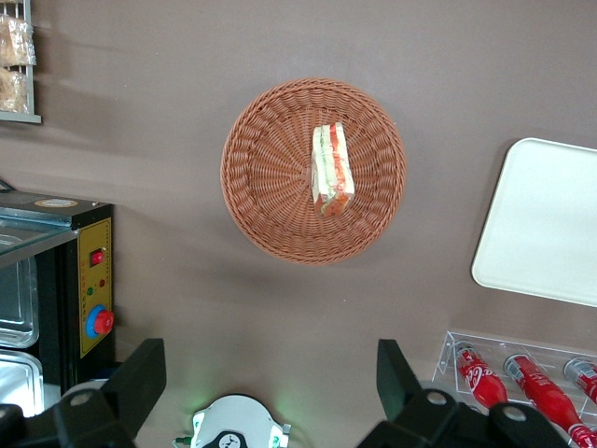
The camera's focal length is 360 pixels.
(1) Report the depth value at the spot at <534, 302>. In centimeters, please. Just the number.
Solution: 66.4
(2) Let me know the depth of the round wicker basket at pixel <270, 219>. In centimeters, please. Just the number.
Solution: 63.4
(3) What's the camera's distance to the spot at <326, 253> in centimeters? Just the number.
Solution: 61.5
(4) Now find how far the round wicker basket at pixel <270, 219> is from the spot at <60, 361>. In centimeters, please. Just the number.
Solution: 41.7
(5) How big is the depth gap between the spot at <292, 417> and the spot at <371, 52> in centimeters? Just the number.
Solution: 17.2
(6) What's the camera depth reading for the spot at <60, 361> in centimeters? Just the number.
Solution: 59.2
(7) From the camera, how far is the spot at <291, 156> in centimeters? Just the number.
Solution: 61.2
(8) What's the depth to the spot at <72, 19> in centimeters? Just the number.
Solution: 58.9
